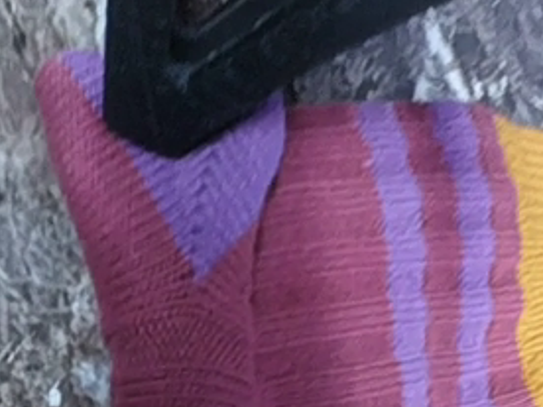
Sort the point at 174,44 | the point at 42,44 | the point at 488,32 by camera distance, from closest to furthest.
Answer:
the point at 174,44
the point at 42,44
the point at 488,32

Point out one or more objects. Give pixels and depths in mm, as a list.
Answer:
- magenta-pink sock (319, 331): 129 mm

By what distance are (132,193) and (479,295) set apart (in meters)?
0.079

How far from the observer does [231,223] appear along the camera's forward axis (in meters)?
0.113

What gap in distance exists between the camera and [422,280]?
0.453ft

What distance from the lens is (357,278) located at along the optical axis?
0.133 meters

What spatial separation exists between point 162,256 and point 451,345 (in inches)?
2.71

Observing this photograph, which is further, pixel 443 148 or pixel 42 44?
pixel 443 148

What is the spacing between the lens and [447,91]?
0.559 feet

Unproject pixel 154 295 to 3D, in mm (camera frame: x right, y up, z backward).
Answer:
(-19, -15, -106)

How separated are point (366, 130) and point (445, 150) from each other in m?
0.019

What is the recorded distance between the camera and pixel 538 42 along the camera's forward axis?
193mm

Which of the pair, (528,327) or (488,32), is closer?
(528,327)

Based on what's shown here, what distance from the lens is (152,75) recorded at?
0.339 feet

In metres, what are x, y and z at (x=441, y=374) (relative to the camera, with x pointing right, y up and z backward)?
(0.037, -0.036, -0.138)

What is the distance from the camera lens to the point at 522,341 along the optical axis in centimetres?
14.8

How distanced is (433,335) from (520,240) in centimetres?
3.2

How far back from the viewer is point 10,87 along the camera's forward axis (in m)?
0.118
